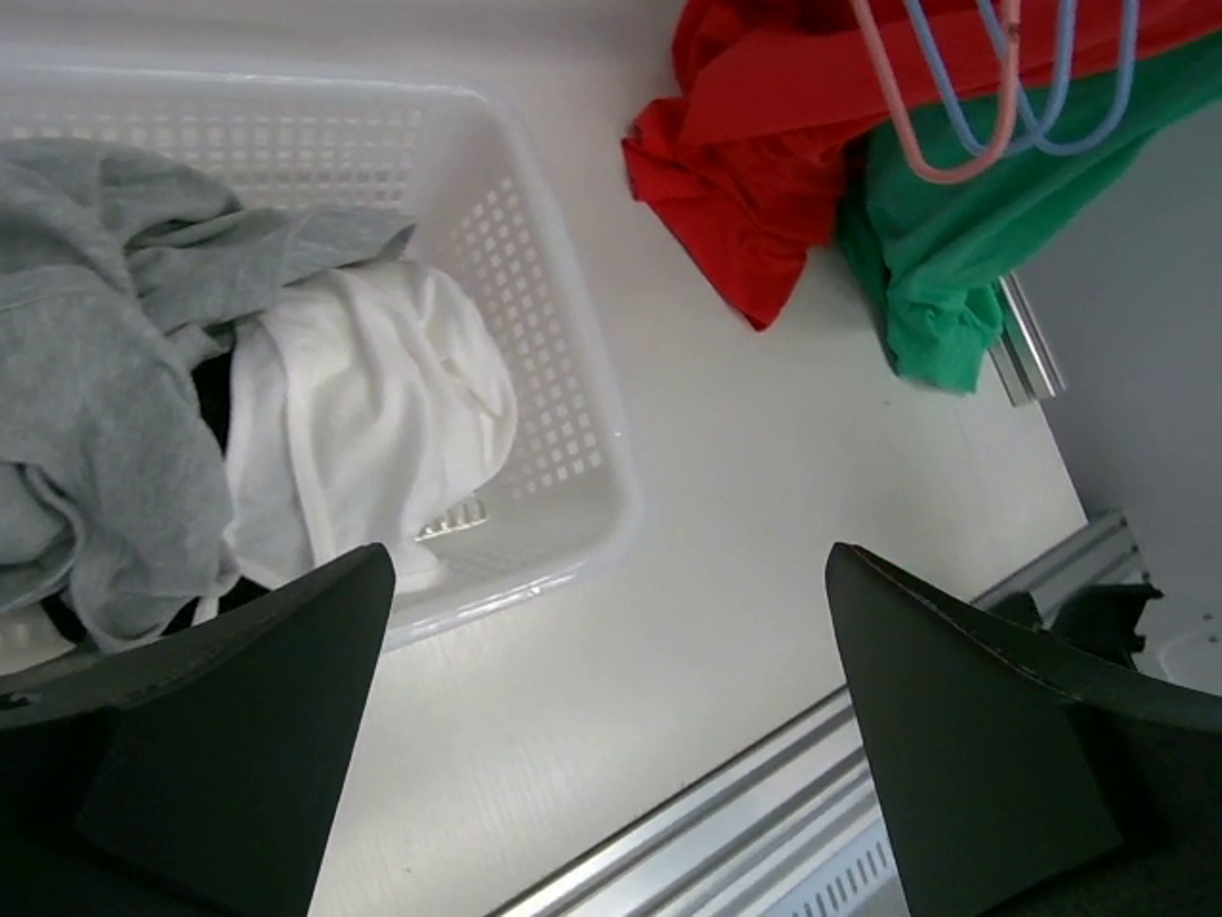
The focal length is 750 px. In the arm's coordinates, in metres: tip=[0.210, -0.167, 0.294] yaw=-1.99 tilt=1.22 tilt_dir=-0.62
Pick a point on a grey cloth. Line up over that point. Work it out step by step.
Grey cloth: pixel (96, 335)
Spot straight below the gripper: (407, 623)
Offset right in the image ≈ -0.119 m
Offset up in the image ≈ 0.093 m
Image right, in the arm's axes = (cos(yaw), sin(yaw)) = (cos(-1.99), sin(-1.99)) = (-0.407, -0.913)
Image up, in the arm's axes = (-sin(yaw), cos(yaw)) = (0.913, -0.407)
Move = offset right * image right + offset up * image up = -0.119 * (-0.407, -0.913) + 0.093 * (0.913, -0.407) = (0.133, 0.071) m
Goal = tip + move = (0.210, -0.167) + (0.133, 0.071) = (0.343, -0.096) m
Distance to move = sqrt(0.133^2 + 0.071^2) = 0.151 m
Lined up before moving (within 0.02 m)? 0.151 >= 0.02, so no
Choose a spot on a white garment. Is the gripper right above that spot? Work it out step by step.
White garment: pixel (375, 405)
Spot straight below the gripper: (407, 623)
Offset right in the image ≈ -0.021 m
Offset up in the image ≈ 0.089 m
Image right, in the arm's axes = (cos(yaw), sin(yaw)) = (cos(-1.99), sin(-1.99)) = (-0.407, -0.913)
Image up, in the arm's axes = (-sin(yaw), cos(yaw)) = (0.913, -0.407)
Move = offset right * image right + offset up * image up = -0.021 * (-0.407, -0.913) + 0.089 * (0.913, -0.407) = (0.090, -0.017) m
Goal = tip + move = (0.210, -0.167) + (0.090, -0.017) = (0.300, -0.184) m
Distance to move = sqrt(0.090^2 + (-0.017)^2) = 0.092 m
Lined up (within 0.02 m)? 0.092 >= 0.02, so no
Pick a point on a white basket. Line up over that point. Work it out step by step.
White basket: pixel (440, 153)
Spot straight below the gripper: (407, 623)
Offset right in the image ≈ 0.006 m
Offset up in the image ≈ 0.254 m
Image right, in the arm's axes = (cos(yaw), sin(yaw)) = (cos(-1.99), sin(-1.99)) = (-0.407, -0.913)
Image up, in the arm's axes = (-sin(yaw), cos(yaw)) = (0.913, -0.407)
Move = offset right * image right + offset up * image up = 0.006 * (-0.407, -0.913) + 0.254 * (0.913, -0.407) = (0.229, -0.109) m
Goal = tip + move = (0.210, -0.167) + (0.229, -0.109) = (0.439, -0.276) m
Distance to move = sqrt(0.229^2 + (-0.109)^2) = 0.254 m
Lined up before moving (within 0.02 m)? 0.254 >= 0.02, so no
